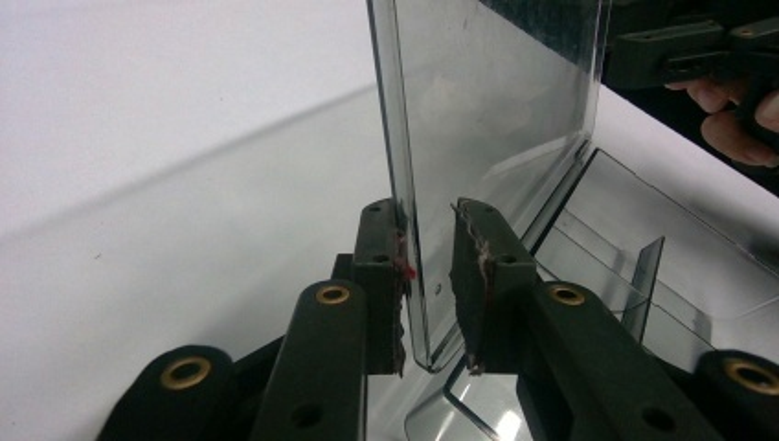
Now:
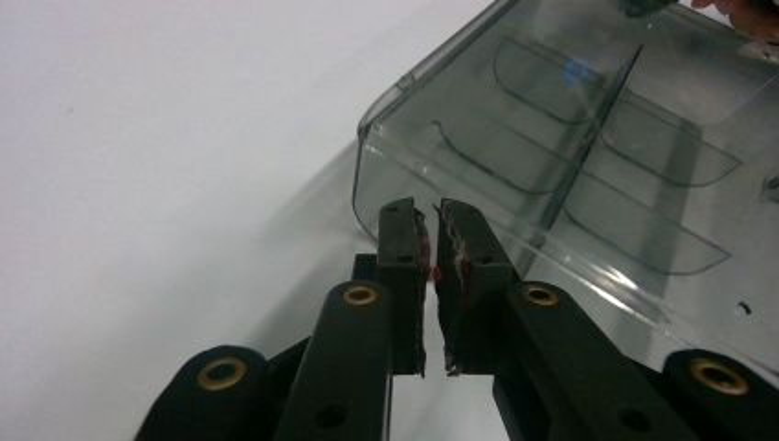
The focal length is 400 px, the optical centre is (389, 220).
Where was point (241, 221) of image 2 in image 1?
hidden
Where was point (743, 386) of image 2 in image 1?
on the gripper
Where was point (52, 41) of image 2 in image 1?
[86, 161]
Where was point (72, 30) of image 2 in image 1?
[109, 149]
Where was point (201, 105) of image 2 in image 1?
[239, 259]
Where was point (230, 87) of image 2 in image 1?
[270, 237]
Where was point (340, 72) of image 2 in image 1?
hidden
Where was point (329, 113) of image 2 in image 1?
hidden
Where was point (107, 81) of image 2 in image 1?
[140, 219]
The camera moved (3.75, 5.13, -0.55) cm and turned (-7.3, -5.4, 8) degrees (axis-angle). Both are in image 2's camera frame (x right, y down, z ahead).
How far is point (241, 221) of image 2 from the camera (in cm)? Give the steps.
In image 1: hidden, so can't triangulate
Depth ≈ 14.3 cm
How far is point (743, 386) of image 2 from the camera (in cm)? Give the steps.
In image 1: it moves with the camera, so can't triangulate
Depth ≈ 5.7 cm
